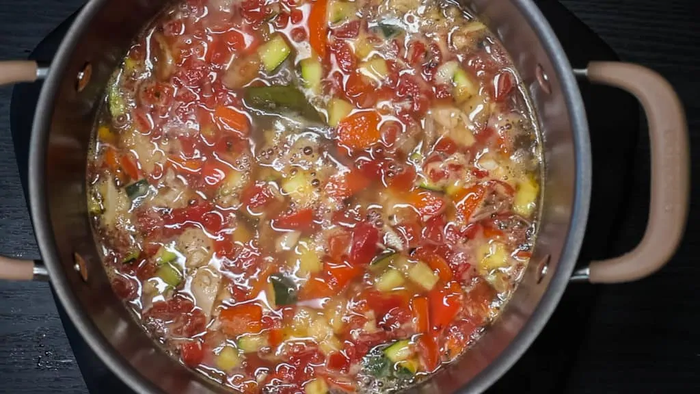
Query: Teleop here, how wide is the diced carrot near (359, 130) so I can set the jaws? Reply in plain English.
Result: The physical width of the diced carrot near (359, 130) comes out to 1.8cm.
Query: Could you tell me how long the beige silicone handle cover near (661, 171) is in the real world? Reply in plain English.
Result: From one end to the other, the beige silicone handle cover near (661, 171) is roughly 8.9cm.
Query: Can you see whether the beige silicone handle cover near (661, 171) or the diced carrot near (359, 130) is farther from the camera? Reply in plain English.
Result: Measured from the camera, the farther of the beige silicone handle cover near (661, 171) and the diced carrot near (359, 130) is the diced carrot.
Query: Any idea how far the diced carrot near (359, 130) is from the beige silicone handle cover near (661, 171)? Reply in plain English.
Result: distance from the diced carrot near (359, 130) to the beige silicone handle cover near (661, 171) is roughly 15.0cm
